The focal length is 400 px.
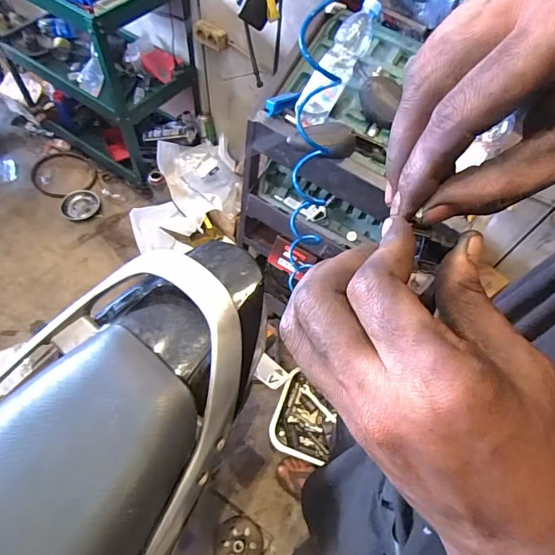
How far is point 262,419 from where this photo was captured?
125.2 centimetres

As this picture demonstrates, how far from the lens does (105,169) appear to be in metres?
1.80

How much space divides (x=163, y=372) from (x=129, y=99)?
1.43 meters

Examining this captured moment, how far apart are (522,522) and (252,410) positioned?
119.8 cm

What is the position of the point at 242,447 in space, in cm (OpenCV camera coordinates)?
(-10.5, 51.1, 120.3)

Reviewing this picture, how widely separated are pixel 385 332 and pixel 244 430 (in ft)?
3.94

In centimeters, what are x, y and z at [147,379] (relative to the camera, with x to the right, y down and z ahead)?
(-14.6, 11.4, 45.1)

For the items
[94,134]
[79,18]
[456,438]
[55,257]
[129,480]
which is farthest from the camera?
[94,134]

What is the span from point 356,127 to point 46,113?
1.59 metres

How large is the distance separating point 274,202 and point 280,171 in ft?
0.26

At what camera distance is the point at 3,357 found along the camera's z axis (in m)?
1.31

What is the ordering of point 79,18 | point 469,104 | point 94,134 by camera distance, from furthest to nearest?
point 94,134 > point 79,18 > point 469,104

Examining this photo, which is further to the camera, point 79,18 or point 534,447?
point 79,18

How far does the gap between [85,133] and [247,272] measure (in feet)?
5.41

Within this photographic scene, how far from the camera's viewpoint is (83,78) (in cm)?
146.4

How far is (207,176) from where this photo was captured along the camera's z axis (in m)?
1.52

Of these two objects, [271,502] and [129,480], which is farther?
[271,502]

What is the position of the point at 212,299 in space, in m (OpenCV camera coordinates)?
(-0.076, 0.026, 0.471)

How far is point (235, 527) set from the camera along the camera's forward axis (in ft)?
3.53

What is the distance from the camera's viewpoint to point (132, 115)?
1.40 m

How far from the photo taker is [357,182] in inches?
31.13

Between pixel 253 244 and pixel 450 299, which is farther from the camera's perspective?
pixel 253 244

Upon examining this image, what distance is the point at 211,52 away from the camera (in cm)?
140.2
